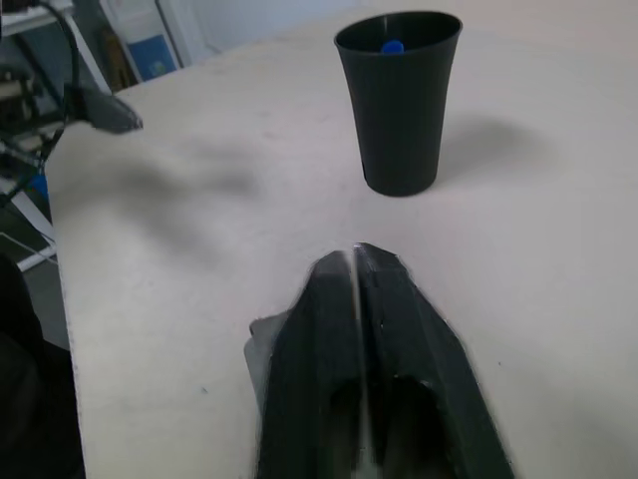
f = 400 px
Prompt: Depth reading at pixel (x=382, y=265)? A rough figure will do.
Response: The depth at pixel (x=382, y=265) is 8 centimetres.

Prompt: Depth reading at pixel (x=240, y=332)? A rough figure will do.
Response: The depth at pixel (x=240, y=332) is 24 centimetres.

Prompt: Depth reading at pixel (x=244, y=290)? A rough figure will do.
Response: The depth at pixel (x=244, y=290) is 26 centimetres.

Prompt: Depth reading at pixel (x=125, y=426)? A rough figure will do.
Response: The depth at pixel (x=125, y=426) is 21 centimetres.

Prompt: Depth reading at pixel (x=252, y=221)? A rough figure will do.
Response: The depth at pixel (x=252, y=221) is 31 centimetres.

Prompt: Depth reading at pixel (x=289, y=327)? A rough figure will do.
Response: The depth at pixel (x=289, y=327) is 7 centimetres.

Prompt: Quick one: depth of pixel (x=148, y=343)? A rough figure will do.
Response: The photo places pixel (x=148, y=343) at a depth of 25 centimetres.

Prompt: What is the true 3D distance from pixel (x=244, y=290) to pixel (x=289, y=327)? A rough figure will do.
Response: Going straight from pixel (x=244, y=290) to pixel (x=289, y=327) covers 19 centimetres.

